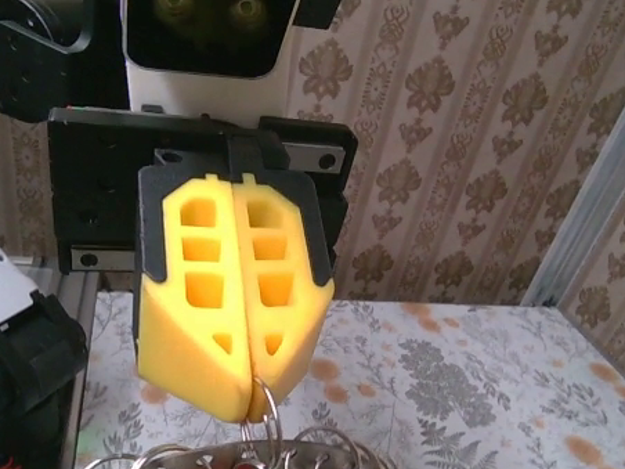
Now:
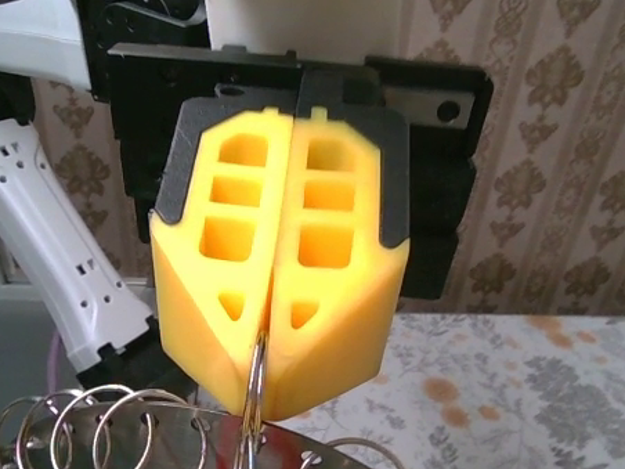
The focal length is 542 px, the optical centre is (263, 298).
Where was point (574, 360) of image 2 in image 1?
[440, 342]
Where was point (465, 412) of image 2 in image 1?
[344, 390]
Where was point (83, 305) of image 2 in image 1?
out of view
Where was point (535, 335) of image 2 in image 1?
[409, 320]
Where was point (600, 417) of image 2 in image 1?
[460, 392]
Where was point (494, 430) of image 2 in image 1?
[370, 405]
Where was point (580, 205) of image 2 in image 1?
[449, 203]
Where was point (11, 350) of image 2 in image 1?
out of view
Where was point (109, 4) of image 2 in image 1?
moved
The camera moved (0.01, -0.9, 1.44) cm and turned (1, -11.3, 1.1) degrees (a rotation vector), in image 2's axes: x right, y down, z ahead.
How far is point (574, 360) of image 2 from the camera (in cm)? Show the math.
Same point in image 1: (440, 342)
Lens distortion: small
Without the rotation = (440, 342) rotated by (-1, 11.3, -1.1) degrees = (570, 351)
Parallax in y = 351 - 360 = -9 px, too small to triangulate
Depth: about 65.7 cm
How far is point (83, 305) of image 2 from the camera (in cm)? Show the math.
Same point in image 1: out of view, so can't triangulate
Depth: about 41.4 cm
